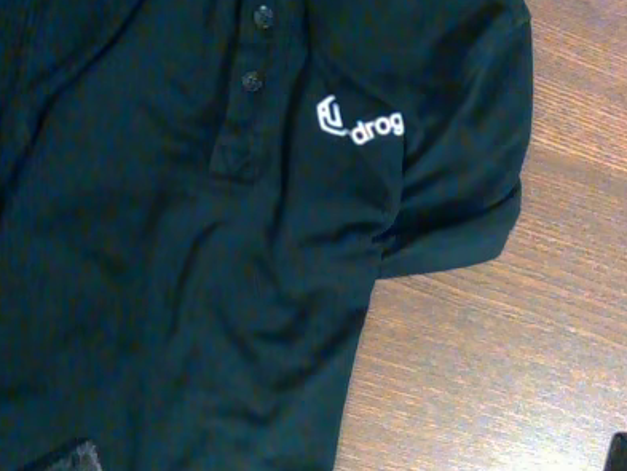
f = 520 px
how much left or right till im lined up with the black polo Left: 2.9 inches
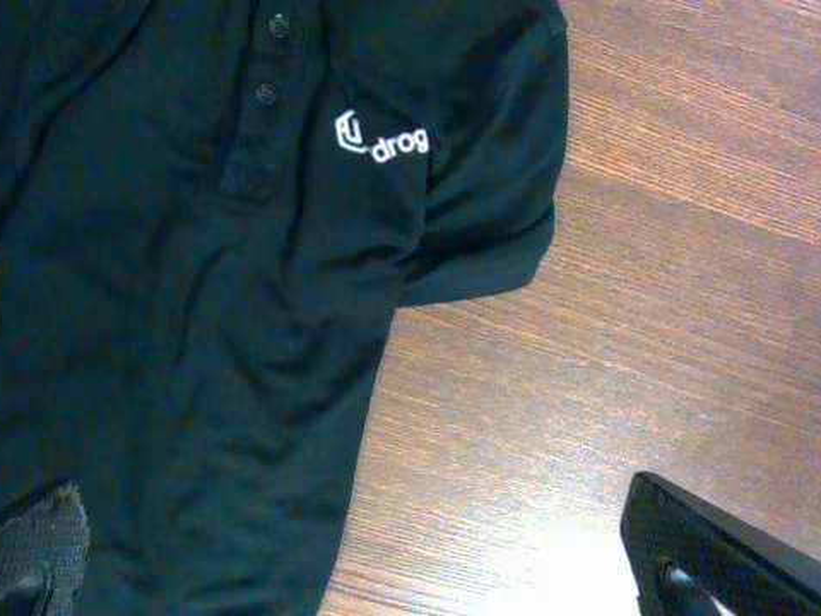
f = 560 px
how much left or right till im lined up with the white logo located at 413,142 Right: 1.1 inches
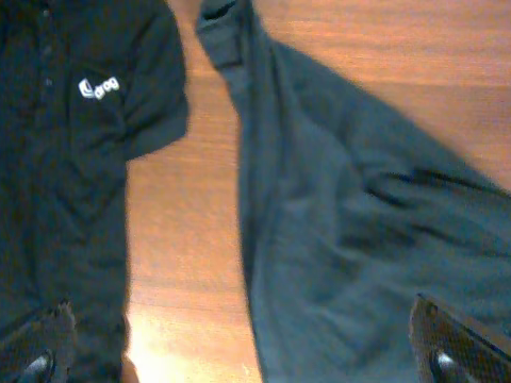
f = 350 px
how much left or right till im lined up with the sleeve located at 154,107 Left: 3.9 inches
